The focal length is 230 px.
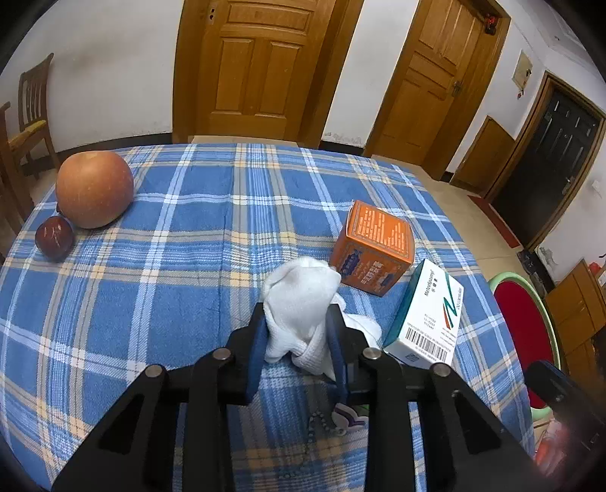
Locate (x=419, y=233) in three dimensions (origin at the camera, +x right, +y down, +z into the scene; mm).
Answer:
(132, -19, 233)

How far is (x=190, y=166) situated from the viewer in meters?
0.225

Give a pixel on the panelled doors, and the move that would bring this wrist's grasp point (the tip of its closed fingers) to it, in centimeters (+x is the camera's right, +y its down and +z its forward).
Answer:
(258,64), offset (-27.4, -124.2, 100.9)

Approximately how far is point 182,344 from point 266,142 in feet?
5.440

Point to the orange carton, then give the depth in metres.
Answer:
(373, 246), 0.138 metres

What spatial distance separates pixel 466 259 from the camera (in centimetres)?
22.5

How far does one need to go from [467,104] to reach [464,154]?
0.543 metres

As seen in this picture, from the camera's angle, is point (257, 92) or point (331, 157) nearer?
point (331, 157)

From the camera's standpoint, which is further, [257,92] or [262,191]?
[257,92]

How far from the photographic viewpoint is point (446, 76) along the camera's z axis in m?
1.269

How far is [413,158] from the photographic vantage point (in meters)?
1.962

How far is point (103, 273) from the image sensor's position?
0.124 metres

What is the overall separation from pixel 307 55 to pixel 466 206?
187.7cm

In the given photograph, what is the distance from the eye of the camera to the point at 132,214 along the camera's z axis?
165 mm

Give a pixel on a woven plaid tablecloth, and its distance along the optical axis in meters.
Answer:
(152, 284), 0.132 meters

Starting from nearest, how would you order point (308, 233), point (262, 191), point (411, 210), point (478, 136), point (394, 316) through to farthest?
point (394, 316)
point (308, 233)
point (262, 191)
point (411, 210)
point (478, 136)

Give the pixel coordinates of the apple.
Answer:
(95,189)

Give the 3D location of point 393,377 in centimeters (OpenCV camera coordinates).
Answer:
(3.0, 4.1, 6.3)

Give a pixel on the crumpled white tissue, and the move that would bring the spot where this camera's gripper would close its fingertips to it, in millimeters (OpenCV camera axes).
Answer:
(303, 303), offset (2, -10, -24)

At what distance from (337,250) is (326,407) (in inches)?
3.96

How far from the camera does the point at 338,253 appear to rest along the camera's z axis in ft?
0.507

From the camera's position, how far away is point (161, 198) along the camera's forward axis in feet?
0.604
